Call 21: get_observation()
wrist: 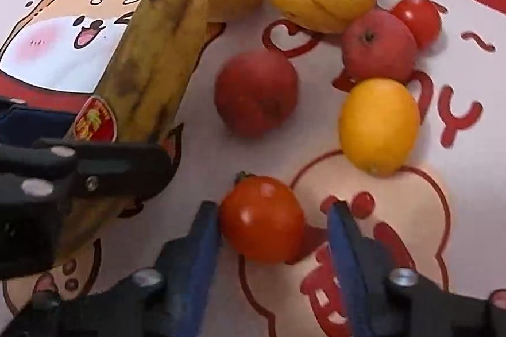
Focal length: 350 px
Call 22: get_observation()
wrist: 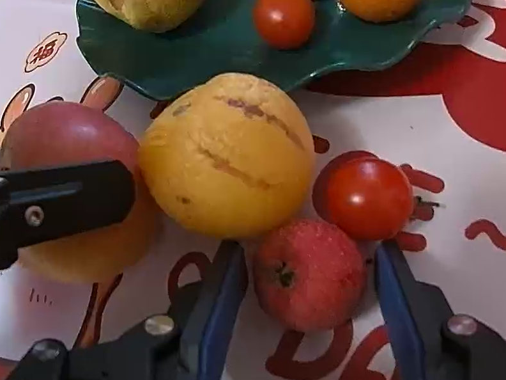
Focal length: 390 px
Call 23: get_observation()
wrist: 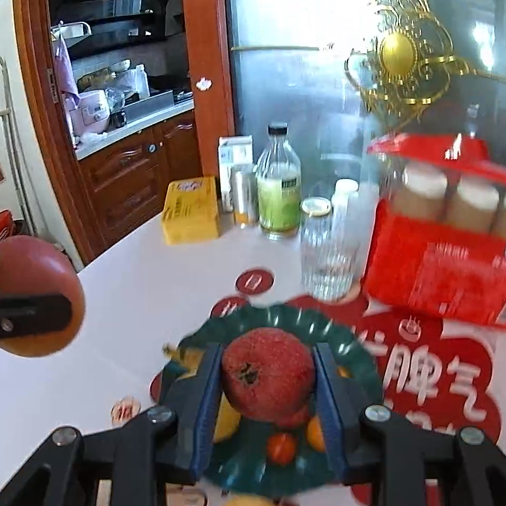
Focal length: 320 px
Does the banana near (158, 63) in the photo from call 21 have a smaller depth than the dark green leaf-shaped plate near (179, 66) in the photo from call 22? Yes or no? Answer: yes
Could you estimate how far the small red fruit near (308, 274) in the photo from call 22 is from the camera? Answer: 3.9 inches
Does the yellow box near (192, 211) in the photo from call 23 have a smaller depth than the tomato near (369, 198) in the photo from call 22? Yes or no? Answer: no
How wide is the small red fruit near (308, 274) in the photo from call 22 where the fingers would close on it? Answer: 1.3 inches
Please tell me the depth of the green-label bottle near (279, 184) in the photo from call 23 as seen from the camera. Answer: 19.7 inches
